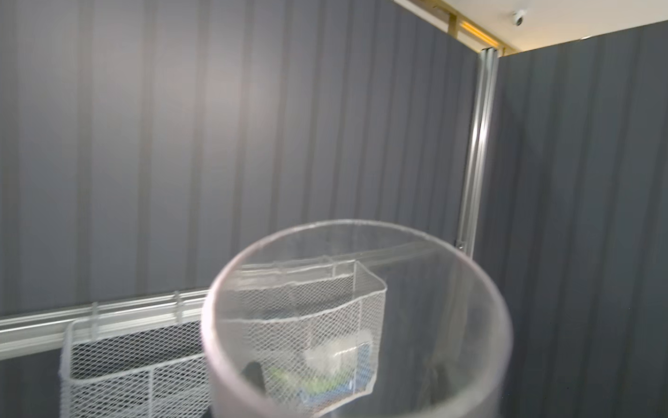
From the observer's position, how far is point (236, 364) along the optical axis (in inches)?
2.73

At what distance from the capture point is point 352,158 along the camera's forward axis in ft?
1.871

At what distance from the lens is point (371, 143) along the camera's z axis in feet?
1.945

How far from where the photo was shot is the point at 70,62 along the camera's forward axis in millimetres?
336

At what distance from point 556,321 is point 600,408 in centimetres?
15.7

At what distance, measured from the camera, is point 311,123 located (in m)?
0.510

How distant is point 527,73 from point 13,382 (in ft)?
3.178

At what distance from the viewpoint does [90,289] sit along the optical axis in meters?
0.380

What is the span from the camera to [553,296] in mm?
659

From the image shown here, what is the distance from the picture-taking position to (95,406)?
11.69 inches

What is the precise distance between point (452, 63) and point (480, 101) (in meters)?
0.131

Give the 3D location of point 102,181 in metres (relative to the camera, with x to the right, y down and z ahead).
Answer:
(-0.262, -0.029, 0.369)

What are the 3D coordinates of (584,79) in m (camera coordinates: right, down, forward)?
(0.504, -0.243, 0.603)

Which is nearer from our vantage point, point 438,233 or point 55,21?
point 55,21

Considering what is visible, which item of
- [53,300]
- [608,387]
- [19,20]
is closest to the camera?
[19,20]

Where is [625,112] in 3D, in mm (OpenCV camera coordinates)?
(541, -167, 555)

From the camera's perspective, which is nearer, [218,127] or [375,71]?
[218,127]

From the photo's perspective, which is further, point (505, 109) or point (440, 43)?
point (505, 109)

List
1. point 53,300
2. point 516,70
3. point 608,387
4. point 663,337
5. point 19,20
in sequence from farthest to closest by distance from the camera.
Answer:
point 516,70 > point 608,387 > point 663,337 > point 53,300 > point 19,20

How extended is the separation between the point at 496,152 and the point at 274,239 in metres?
0.804

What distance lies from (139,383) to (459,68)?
2.549 ft

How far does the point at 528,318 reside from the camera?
0.700m

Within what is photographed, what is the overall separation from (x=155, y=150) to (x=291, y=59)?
0.223 meters
